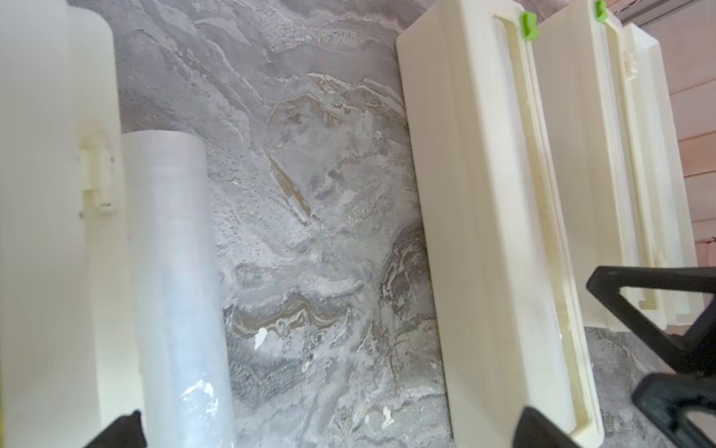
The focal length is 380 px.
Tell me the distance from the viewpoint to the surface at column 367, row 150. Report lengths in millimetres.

It's roughly 310 millimetres from the lens.

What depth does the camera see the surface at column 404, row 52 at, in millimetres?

Roughly 335 millimetres.

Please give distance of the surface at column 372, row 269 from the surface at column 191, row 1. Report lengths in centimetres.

I get 21.6 centimetres.

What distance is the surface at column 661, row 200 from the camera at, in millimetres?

437 millimetres.

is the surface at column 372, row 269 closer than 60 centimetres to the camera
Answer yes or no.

Yes

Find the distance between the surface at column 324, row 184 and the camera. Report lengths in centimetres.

Looks like 27.9 centimetres.

